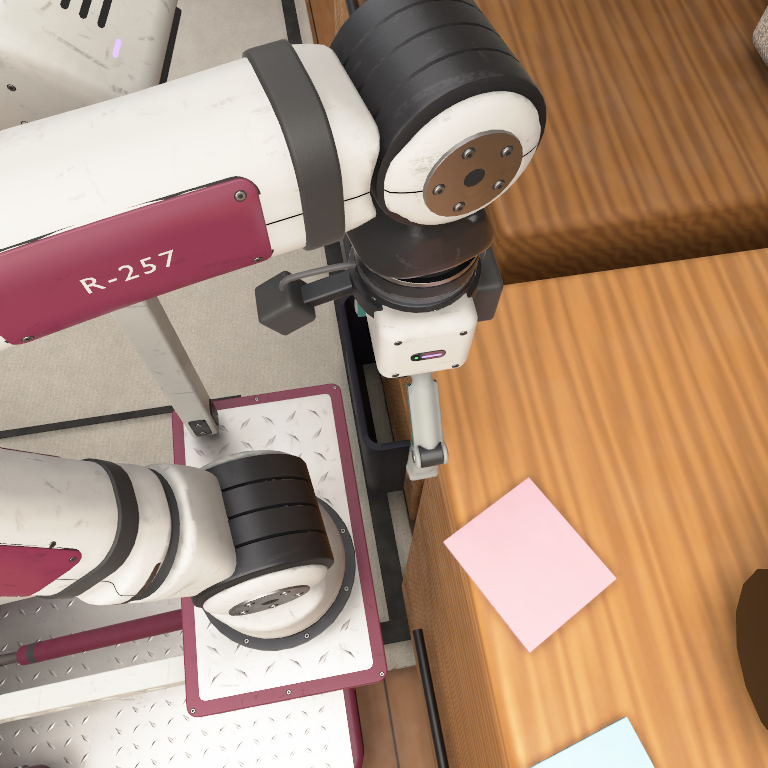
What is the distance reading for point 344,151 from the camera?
0.739 feet

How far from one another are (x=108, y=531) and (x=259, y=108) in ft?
0.93

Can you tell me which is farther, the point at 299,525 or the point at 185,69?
the point at 185,69

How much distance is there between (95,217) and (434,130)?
0.11 m

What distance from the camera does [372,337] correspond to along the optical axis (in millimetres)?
375

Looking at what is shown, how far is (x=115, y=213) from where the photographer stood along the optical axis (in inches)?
8.33

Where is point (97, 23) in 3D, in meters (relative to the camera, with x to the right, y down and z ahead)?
(-0.132, -0.166, 0.310)

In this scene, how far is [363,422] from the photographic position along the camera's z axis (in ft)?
4.29

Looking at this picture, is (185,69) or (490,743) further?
(185,69)

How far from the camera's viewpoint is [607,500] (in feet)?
1.60

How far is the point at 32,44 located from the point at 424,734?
137.9cm

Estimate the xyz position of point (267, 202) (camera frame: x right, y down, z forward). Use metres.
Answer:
(-0.040, -0.062, 0.229)

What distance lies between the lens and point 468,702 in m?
0.73

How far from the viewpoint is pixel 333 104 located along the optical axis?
223mm

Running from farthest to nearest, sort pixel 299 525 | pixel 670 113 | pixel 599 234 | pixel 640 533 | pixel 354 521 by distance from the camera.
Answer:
pixel 354 521, pixel 670 113, pixel 599 234, pixel 299 525, pixel 640 533

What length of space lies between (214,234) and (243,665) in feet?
1.95

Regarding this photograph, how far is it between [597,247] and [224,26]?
211.7 centimetres

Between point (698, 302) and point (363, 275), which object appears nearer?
point (363, 275)

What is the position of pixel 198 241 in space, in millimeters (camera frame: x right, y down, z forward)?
(-64, -49, 231)

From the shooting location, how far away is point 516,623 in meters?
0.45

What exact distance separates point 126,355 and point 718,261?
1.47m

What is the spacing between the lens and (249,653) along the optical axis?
711 mm

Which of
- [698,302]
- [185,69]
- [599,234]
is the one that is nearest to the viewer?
[698,302]
